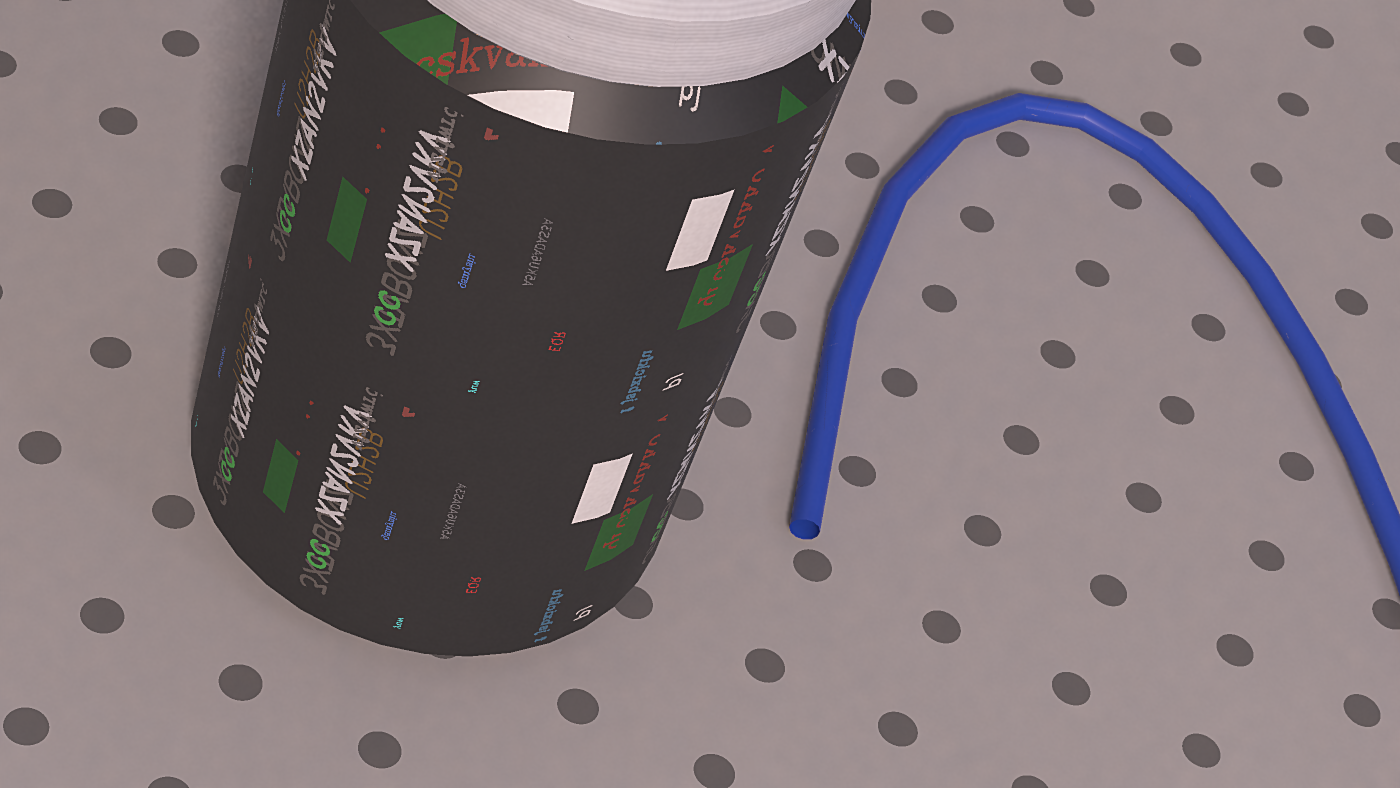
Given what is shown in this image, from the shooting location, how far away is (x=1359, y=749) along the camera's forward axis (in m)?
0.51

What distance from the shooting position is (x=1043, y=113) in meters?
0.58

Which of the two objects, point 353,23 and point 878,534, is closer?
point 353,23

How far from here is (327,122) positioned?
40.6cm

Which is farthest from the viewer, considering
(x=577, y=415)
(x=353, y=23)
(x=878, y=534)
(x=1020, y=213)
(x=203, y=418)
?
(x=1020, y=213)

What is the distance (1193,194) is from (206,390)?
199mm

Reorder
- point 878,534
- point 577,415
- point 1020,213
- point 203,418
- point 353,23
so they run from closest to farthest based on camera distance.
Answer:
point 353,23 → point 577,415 → point 203,418 → point 878,534 → point 1020,213

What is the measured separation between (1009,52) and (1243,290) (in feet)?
0.21

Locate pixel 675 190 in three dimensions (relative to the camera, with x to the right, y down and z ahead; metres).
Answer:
(-0.003, -0.025, 0.398)

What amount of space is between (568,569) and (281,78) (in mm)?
86

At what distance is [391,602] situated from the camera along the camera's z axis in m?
0.46

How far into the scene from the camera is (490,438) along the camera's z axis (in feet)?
1.41

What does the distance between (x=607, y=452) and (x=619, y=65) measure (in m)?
0.07

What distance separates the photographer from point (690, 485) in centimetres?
50.9

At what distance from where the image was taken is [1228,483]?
540mm

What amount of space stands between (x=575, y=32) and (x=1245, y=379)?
0.21 m

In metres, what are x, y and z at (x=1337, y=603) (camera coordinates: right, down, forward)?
(0.105, 0.035, 0.529)

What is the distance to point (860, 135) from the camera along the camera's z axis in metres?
0.57

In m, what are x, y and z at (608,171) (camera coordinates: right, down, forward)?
(-0.011, -0.027, 0.392)

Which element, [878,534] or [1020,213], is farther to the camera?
[1020,213]

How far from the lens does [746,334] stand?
1.751 ft

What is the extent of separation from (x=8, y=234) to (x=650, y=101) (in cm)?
15.7

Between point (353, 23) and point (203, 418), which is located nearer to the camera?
point (353, 23)
